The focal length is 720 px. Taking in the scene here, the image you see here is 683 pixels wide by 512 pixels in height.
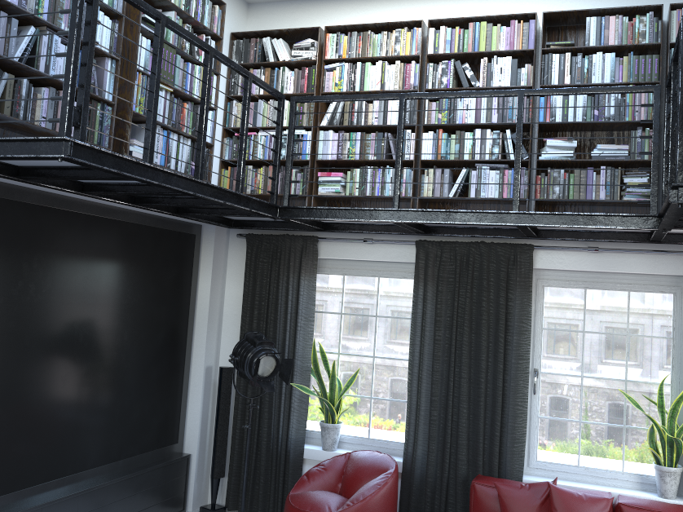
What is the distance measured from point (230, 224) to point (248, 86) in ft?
6.08

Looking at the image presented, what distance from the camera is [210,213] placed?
18.3 feet

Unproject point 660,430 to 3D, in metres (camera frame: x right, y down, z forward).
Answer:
(2.28, 1.24, 5.13)

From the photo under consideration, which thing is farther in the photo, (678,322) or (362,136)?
(362,136)

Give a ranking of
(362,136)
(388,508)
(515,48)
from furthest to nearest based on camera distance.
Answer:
(362,136) → (515,48) → (388,508)

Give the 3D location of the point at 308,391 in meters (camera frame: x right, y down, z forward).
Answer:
(-0.27, 1.10, 5.92)

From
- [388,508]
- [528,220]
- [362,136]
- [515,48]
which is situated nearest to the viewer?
[528,220]

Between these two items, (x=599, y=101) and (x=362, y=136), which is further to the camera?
(x=362, y=136)

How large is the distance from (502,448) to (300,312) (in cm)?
198

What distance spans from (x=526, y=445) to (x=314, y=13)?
13.5 ft

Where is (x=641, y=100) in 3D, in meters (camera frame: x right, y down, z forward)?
(2.18, -1.13, 5.14)

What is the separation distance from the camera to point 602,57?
5.27m

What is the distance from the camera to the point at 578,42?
18.3 ft

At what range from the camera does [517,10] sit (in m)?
5.78

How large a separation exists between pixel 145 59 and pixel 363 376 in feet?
10.1

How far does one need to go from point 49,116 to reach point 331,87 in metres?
2.56

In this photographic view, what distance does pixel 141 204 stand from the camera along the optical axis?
5.13 m

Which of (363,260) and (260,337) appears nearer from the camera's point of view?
(260,337)

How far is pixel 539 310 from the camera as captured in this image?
5659mm

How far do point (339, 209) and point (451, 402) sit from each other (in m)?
1.76

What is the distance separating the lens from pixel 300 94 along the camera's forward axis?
610 cm

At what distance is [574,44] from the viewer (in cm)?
536

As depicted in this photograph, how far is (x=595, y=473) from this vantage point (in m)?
5.43
